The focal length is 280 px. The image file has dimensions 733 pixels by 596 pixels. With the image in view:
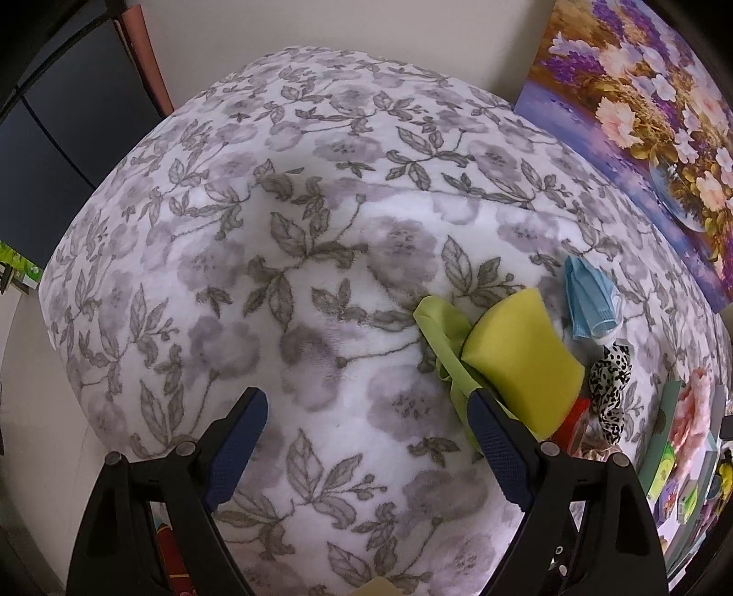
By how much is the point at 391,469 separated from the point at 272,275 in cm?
17.4

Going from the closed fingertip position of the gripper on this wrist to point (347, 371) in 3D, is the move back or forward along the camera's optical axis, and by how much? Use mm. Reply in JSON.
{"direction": "forward", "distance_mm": 68}

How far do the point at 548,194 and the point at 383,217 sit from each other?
20.7 cm

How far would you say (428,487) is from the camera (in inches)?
6.81

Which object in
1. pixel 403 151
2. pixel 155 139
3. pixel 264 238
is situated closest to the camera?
pixel 264 238

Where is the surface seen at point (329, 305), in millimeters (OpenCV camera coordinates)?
(-27, -7, 213)

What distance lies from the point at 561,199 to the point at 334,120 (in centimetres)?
29.2

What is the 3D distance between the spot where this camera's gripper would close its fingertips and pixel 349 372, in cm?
6.9

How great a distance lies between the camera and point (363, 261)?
22.4 cm

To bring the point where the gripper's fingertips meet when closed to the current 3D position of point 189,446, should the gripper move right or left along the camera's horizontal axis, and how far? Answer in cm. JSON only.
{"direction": "left", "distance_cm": 5.5}

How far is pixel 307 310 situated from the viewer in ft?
0.693

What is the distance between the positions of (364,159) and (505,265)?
0.577 feet

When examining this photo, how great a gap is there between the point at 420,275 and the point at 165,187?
0.318 m

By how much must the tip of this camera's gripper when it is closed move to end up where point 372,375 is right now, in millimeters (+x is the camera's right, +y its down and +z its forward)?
(5, 8, 67)

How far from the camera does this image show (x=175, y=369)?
0.637 ft

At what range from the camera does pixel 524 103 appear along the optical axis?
28.6cm

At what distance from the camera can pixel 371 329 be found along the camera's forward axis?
20.7 cm

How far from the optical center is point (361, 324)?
0.684ft

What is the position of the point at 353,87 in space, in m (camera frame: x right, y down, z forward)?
(-0.017, -0.331, 0.312)

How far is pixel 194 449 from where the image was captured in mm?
68

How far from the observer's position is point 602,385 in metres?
0.161

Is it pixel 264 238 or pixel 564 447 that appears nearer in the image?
pixel 564 447

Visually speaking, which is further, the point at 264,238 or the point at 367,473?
the point at 264,238

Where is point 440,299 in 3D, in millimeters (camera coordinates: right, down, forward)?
(56, -12, 205)

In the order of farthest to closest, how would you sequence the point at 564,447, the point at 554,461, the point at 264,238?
the point at 264,238 > the point at 564,447 > the point at 554,461

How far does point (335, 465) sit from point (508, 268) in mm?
215

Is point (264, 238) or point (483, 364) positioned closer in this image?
point (483, 364)
